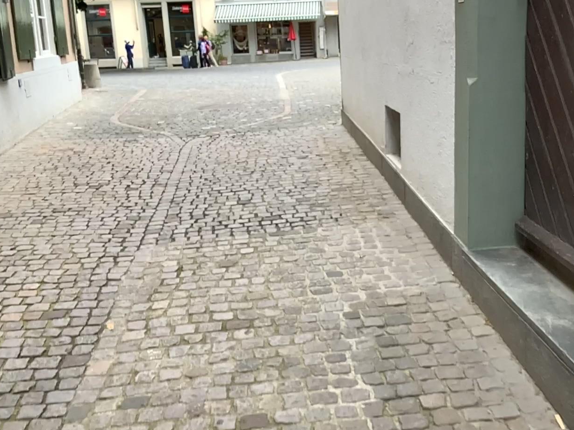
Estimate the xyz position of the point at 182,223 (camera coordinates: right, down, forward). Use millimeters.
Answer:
(-684, 55, 4916)

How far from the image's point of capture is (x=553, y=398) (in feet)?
8.03

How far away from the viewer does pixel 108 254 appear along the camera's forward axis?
14.4ft

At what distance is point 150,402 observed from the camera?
2.74m

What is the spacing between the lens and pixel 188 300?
362 cm

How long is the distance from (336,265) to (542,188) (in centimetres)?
119

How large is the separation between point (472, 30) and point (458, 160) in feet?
1.92

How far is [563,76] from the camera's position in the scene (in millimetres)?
2878

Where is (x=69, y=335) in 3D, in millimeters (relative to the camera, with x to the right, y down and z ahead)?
(-959, 533, 3355)

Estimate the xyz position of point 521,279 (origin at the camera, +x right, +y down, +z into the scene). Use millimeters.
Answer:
(956, 263, 2995)

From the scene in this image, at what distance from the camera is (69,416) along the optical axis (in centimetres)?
270

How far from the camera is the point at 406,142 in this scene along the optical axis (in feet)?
15.8

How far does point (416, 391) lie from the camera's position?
265 cm

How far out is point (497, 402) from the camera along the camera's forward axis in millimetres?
2535

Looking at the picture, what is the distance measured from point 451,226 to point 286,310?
36.0 inches
